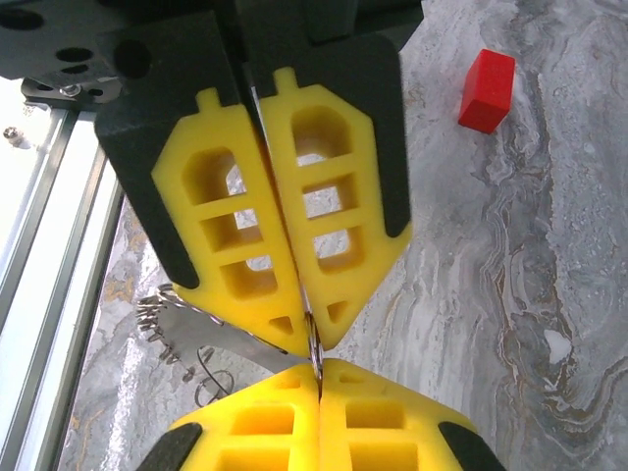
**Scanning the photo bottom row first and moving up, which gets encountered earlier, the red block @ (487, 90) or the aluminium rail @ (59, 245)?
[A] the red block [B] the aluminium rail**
[B] the aluminium rail

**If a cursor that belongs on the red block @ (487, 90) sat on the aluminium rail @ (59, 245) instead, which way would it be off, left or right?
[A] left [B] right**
[A] left

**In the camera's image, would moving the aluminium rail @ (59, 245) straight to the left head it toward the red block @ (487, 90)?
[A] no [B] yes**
[A] no

